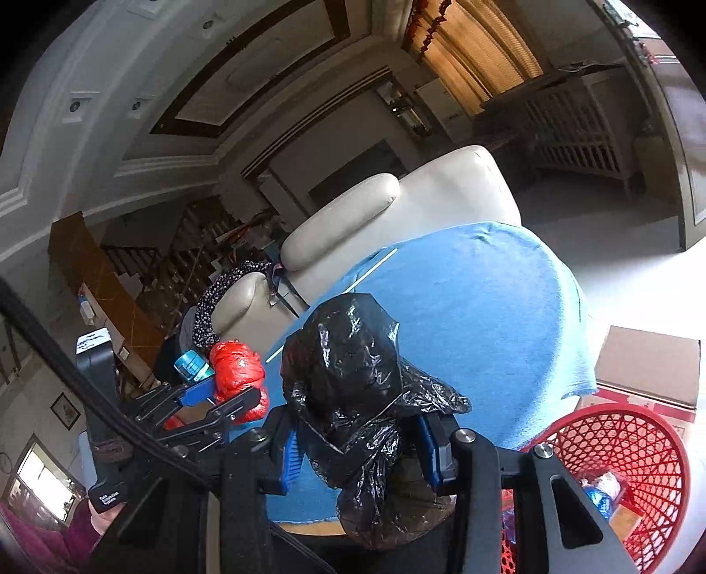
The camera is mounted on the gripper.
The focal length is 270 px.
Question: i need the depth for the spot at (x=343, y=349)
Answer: The spot at (x=343, y=349) sits about 4.0 inches away.

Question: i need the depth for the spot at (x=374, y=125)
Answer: The spot at (x=374, y=125) sits about 150.5 inches away.

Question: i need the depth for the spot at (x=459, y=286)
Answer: The spot at (x=459, y=286) sits about 19.0 inches away.

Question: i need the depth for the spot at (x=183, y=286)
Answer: The spot at (x=183, y=286) sits about 113.3 inches away.

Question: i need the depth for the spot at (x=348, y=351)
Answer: The spot at (x=348, y=351) sits about 4.0 inches away.

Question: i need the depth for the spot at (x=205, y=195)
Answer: The spot at (x=205, y=195) sits about 164.6 inches away.

